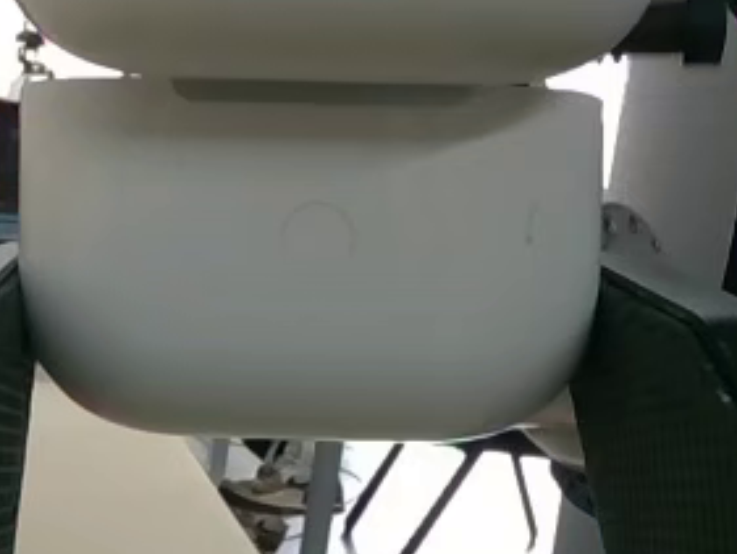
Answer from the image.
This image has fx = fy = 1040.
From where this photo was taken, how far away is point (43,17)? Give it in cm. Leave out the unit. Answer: 7.4
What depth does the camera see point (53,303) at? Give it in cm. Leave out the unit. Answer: 8.5
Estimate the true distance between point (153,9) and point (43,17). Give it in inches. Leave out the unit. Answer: 0.3
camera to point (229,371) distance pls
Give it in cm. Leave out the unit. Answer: 8.6
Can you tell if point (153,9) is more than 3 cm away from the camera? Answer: yes
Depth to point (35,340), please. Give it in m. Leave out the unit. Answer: 0.087
